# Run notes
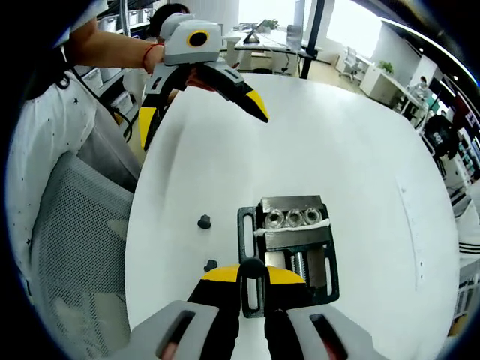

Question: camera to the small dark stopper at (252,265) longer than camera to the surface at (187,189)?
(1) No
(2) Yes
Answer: 1

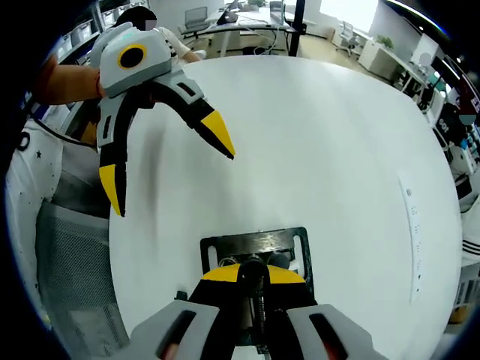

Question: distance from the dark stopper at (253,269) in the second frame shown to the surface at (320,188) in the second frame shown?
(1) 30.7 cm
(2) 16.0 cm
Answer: 2

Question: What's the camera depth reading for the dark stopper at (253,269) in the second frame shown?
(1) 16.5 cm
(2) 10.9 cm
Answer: 2

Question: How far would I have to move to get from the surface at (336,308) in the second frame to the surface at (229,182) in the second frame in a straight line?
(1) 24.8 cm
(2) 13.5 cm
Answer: 1

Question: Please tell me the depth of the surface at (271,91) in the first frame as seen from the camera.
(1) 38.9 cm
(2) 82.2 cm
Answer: 1

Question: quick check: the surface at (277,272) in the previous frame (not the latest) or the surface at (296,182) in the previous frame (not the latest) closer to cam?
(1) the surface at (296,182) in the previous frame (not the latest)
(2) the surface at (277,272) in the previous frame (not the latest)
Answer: 2

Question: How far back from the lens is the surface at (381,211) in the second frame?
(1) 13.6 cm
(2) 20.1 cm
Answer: 2

